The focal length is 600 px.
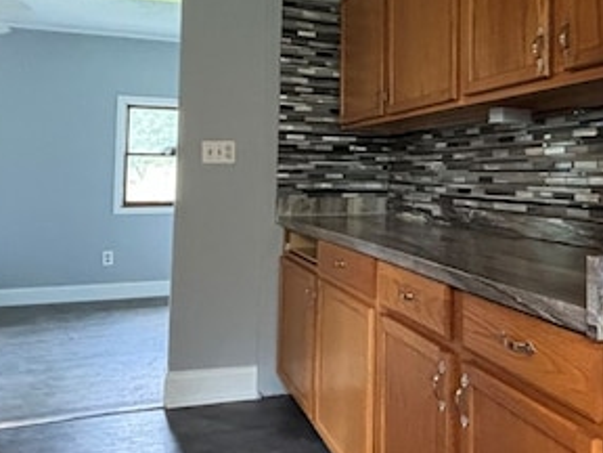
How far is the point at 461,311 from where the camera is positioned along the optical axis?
1345mm

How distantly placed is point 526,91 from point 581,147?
0.41 m

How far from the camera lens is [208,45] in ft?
9.54

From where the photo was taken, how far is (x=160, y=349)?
4076 mm

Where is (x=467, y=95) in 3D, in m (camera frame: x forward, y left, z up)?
(1.77, -0.52, 0.41)

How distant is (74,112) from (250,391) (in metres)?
3.35

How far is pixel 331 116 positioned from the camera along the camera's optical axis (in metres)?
3.05

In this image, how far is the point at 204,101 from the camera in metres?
2.92

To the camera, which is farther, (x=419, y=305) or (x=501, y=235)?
(x=501, y=235)

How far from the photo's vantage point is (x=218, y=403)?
9.99ft

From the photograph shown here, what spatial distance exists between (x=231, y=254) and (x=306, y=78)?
3.13 feet

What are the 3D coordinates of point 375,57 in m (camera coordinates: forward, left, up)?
(2.46, -0.32, 0.73)

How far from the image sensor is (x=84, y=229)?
5477 mm

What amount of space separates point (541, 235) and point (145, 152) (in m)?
4.39

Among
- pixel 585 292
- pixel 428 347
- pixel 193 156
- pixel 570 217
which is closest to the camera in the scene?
pixel 585 292

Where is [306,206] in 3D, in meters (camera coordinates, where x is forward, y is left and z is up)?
(3.01, -0.04, 0.11)

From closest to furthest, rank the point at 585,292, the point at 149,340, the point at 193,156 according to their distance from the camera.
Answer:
the point at 585,292, the point at 193,156, the point at 149,340

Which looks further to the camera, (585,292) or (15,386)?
(15,386)

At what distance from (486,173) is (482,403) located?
1228 mm

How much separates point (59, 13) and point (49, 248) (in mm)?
1958

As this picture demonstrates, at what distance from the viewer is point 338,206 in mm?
3062

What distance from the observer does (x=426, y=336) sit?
1.51 metres

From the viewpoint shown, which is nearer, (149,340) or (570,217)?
(570,217)
